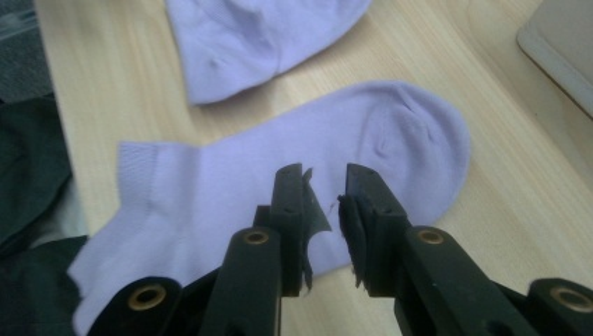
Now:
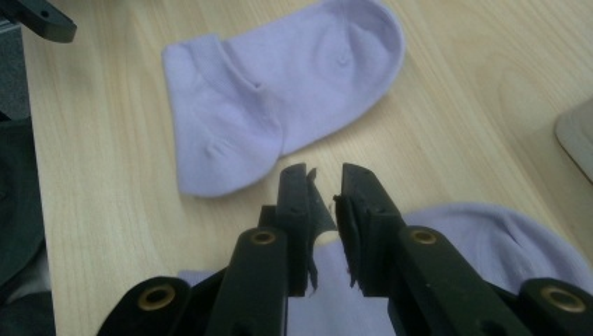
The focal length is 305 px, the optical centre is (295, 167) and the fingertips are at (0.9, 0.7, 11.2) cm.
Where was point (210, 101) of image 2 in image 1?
[211, 31]
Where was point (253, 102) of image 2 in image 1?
[250, 26]
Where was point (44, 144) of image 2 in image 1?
[62, 82]
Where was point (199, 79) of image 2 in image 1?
[200, 13]
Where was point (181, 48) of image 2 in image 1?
out of view
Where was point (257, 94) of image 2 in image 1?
[253, 15]
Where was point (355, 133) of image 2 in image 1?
[341, 53]
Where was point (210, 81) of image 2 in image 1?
[210, 14]
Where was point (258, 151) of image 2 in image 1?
[256, 65]
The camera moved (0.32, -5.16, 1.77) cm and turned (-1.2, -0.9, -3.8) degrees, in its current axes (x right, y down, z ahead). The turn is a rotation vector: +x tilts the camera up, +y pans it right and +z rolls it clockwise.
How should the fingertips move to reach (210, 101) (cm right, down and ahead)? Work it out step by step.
Match in image 1: (211, 31)
Lens distortion: small
Without the rotation = (211, 31) rotated by (1.2, 0.9, 3.8) degrees = (225, 19)
Parallax in y = 19 − 101 = -82 px
Pixels from centre = 19 − 167 = -148 px
Depth = (focal length × move down − pixels from centre × move ahead) / parallax = (305 × (-5.16) − (-148) × 1.77) / (-82) = (-1573.8 − (-261.96)) / (-82) = -1311.84 / (-82) = 16.0 cm
Right of the camera = (x − centre x) × depth / focal length = (210 − 295) × 16.0 / 305 = -4.5 cm
Down from the camera = (y − centre y) × depth / focal length = (101 − 167) × 16.0 / 305 = -3.5 cm
Offset = (right, down, depth) − fingertips = (-4.5, -3.5, 16.0) − (0.9, 0.7, 11.2) = (-5.4, -4.2, 4.8) cm
Would the fingertips close on that exact spot? no
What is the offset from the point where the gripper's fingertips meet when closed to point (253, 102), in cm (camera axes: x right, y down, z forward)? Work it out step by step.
Match in image 1: (250, 26)
Lens distortion: small
Without the rotation = (250, 26) rotated by (1.2, 0.9, 3.8) degrees = (264, 16)
Parallax in y = 16 − 102 = -86 px
Pixels from centre = 16 − 167 = -151 px
Depth = (focal length × move down − pixels from centre × move ahead) / parallax = (305 × (-5.16) − (-151) × 1.77) / (-86) = (-1573.8 − (-267.27)) / (-86) = -1306.53 / (-86) = 15.2 cm
Right of the camera = (x − centre x) × depth / focal length = (253 − 295) × 15.2 / 305 = -2.1 cm
Down from the camera = (y − centre y) × depth / focal length = (102 − 167) × 15.2 / 305 = -3.2 cm
Offset = (right, down, depth) − fingertips = (-2.1, -3.2, 15.2) − (0.9, 0.7, 11.2) = (-3.0, -3.9, 4.0) cm
Would the fingertips close on that exact spot? no
